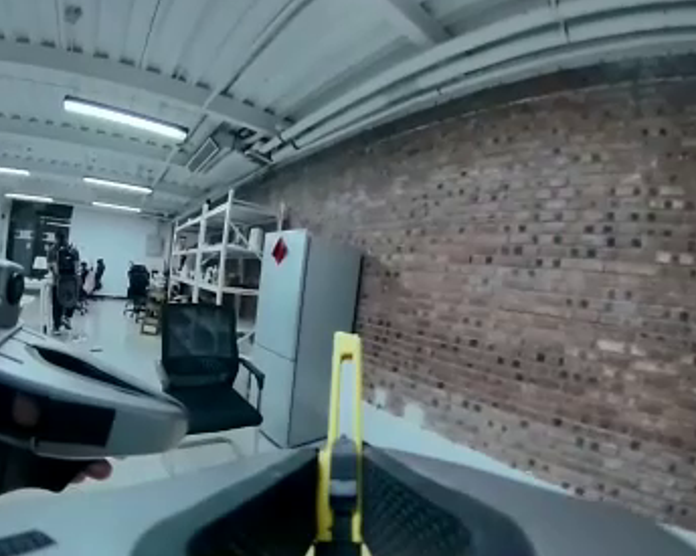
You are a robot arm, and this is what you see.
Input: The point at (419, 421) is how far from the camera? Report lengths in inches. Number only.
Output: 69.3
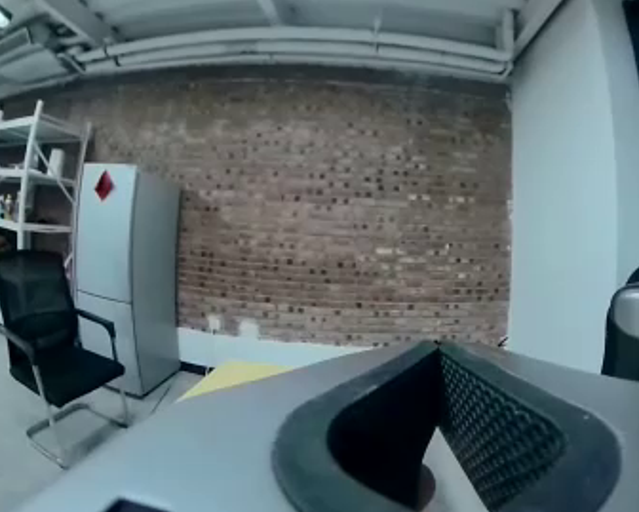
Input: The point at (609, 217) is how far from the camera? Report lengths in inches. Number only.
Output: 30.8
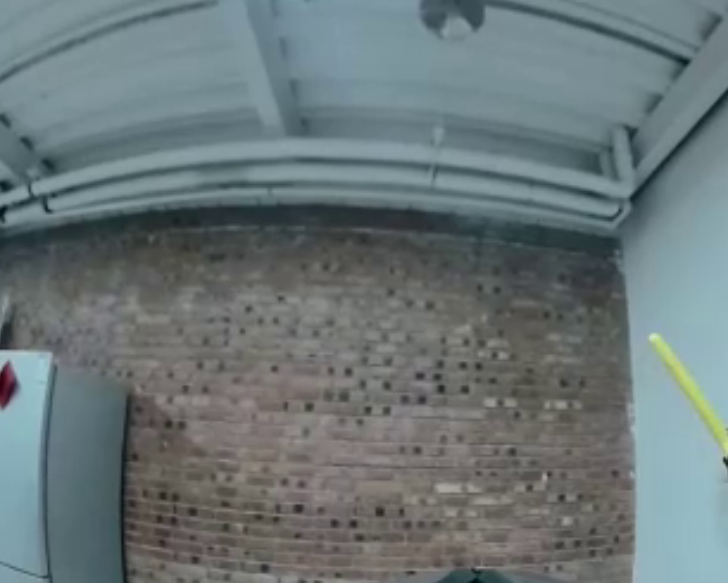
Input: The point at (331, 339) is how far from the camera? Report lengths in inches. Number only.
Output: 68.0
